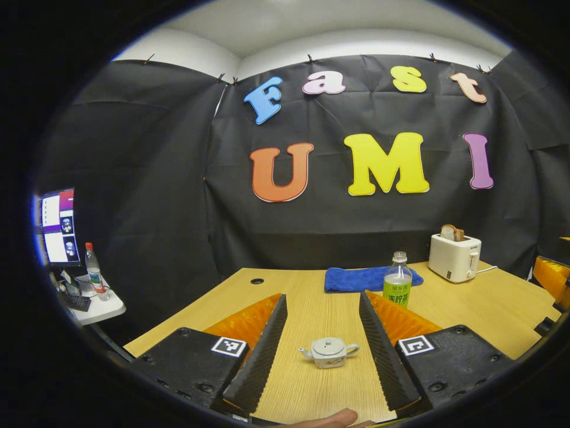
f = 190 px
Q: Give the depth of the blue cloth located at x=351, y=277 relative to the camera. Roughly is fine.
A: 23 inches
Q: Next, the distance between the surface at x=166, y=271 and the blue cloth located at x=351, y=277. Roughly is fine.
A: 31 inches
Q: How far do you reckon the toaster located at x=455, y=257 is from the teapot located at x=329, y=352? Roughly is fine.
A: 19 inches
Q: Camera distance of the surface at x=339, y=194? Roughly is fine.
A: 29 inches
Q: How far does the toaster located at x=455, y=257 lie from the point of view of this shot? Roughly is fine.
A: 15 inches
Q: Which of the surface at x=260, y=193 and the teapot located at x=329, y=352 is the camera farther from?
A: the surface at x=260, y=193
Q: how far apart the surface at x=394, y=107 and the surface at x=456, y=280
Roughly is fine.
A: 33 inches
